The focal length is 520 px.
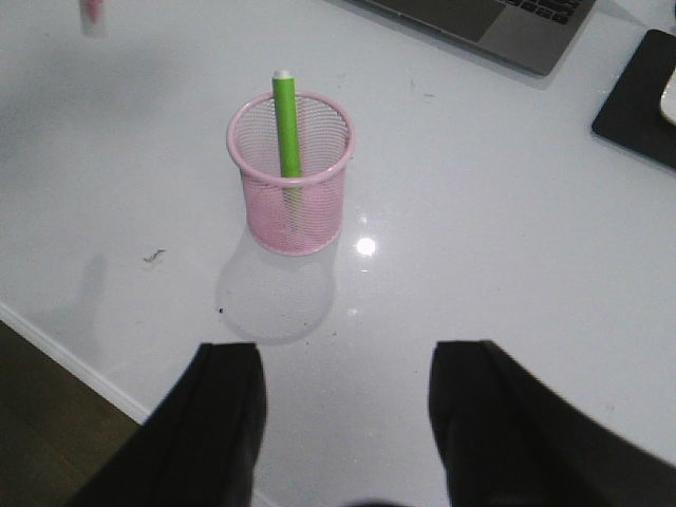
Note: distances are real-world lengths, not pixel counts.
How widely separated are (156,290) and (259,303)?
8.0 cm

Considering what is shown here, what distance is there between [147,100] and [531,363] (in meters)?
0.422

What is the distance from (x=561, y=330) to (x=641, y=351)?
0.191 feet

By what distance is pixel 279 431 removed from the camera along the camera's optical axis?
0.349 m

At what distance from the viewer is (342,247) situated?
43.0 cm

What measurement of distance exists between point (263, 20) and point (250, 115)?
0.880 ft

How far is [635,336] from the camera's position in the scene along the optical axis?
0.395 m

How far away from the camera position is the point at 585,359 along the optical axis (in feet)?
1.260

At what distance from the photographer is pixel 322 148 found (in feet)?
1.342

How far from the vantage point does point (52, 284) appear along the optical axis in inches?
15.90

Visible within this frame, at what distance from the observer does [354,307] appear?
40.1 centimetres

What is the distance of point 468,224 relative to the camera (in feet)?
1.468

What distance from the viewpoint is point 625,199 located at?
0.468m

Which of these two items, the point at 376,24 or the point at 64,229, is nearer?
the point at 64,229

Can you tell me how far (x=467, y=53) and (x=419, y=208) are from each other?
0.733 ft

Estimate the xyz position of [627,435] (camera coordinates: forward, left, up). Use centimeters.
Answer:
(35.5, -19.9, -13.2)

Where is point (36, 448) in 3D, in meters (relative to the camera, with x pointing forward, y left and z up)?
(1.044, 0.593, -0.412)

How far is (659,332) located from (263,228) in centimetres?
31.2

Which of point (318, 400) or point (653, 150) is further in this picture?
point (653, 150)

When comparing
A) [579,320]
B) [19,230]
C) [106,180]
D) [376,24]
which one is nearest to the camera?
[579,320]

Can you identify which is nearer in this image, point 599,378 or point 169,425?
point 169,425

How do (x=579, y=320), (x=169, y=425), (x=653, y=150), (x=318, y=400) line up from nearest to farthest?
(x=169, y=425) → (x=318, y=400) → (x=579, y=320) → (x=653, y=150)

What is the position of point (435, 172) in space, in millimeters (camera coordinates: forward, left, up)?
(478, -93, 63)
